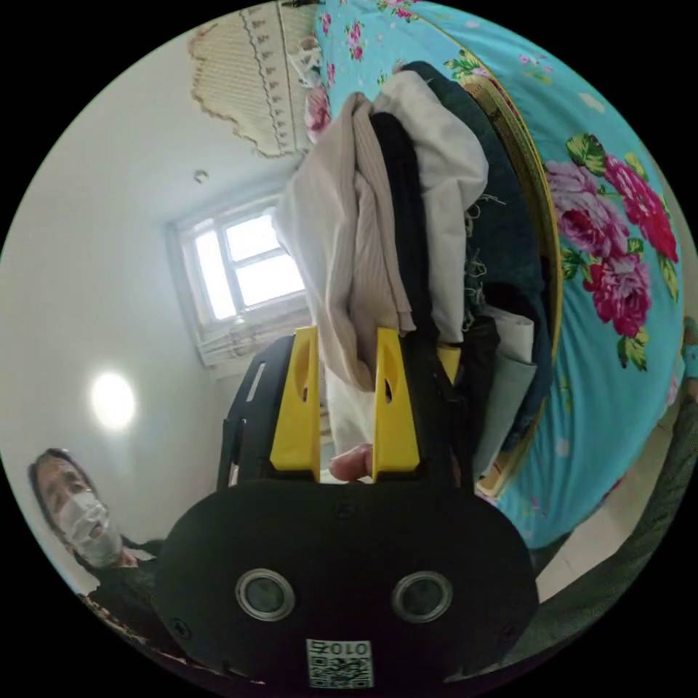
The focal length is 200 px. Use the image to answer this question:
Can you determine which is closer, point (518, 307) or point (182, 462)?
point (518, 307)

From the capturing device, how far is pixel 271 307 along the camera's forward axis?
3018 mm

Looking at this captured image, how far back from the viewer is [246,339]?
300.4 centimetres

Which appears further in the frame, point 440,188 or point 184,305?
point 184,305

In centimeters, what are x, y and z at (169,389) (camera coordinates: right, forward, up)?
(-248.5, 211.8, -43.7)

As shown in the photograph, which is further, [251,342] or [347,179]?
[251,342]

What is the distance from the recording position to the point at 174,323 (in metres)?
2.402

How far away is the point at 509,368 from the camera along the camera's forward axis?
23.5 centimetres

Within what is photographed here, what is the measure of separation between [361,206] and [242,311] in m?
3.482

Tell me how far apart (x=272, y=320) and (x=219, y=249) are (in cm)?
155.7

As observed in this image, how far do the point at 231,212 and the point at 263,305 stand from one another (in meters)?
1.612

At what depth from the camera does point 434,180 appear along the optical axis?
6.29 inches

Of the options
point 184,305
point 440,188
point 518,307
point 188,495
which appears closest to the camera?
point 440,188

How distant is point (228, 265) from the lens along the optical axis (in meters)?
2.819

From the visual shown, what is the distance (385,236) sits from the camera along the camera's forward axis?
180mm

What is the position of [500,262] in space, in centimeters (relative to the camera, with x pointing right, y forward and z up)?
(18.2, 19.2, 11.5)

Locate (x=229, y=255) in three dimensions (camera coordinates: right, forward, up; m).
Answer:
(-1.989, 2.768, 1.668)

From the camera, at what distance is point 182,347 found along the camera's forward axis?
99.11 inches

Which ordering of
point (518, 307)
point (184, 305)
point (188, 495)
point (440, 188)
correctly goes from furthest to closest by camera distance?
1. point (184, 305)
2. point (188, 495)
3. point (518, 307)
4. point (440, 188)

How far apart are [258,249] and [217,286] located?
0.936 m

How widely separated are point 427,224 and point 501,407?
0.270m

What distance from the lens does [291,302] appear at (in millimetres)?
3023

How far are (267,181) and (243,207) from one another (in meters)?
0.530
